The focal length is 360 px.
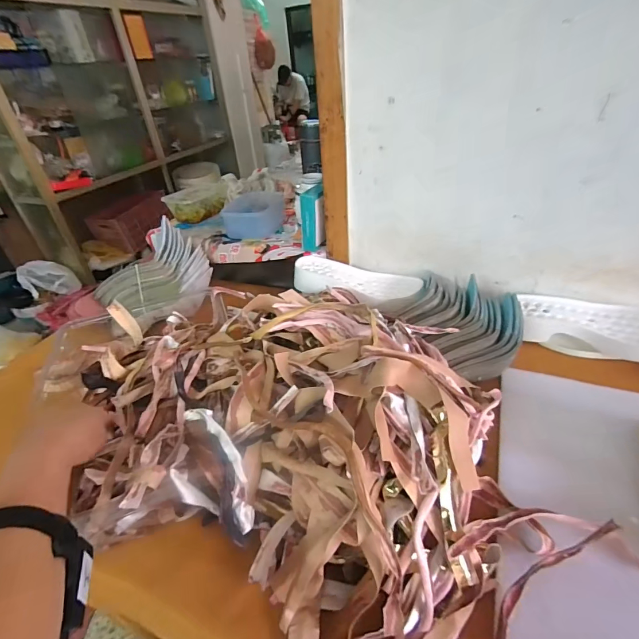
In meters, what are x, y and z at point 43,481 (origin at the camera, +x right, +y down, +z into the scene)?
(-0.238, 0.140, 0.312)

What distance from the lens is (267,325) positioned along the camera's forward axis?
1.591ft

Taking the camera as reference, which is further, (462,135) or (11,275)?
(11,275)

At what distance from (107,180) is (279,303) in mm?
1923

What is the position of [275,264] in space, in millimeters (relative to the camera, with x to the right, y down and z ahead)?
(-135, -171, 1119)

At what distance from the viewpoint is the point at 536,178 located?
0.553 meters

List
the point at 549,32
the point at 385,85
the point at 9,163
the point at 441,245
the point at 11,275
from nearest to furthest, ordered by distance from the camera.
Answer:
the point at 549,32
the point at 385,85
the point at 441,245
the point at 9,163
the point at 11,275

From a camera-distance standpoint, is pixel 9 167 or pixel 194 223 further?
pixel 9 167

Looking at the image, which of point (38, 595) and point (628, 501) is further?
point (628, 501)

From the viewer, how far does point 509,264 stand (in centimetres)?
65.1

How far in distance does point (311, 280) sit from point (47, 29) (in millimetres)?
1920

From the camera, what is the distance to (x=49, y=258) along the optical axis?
1916 millimetres

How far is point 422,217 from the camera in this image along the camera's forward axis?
0.665 meters

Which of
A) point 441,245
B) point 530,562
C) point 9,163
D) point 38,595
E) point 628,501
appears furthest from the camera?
point 9,163

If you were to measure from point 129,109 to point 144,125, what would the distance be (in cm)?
11.4

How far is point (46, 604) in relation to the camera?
0.789ft

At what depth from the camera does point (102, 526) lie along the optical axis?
380 mm

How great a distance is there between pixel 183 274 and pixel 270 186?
0.416m

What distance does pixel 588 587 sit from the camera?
1.115 ft

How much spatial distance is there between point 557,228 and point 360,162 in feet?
1.119

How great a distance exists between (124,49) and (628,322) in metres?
2.464

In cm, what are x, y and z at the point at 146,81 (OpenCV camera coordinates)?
(-105.4, -144.9, 221.2)

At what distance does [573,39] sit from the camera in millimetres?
468
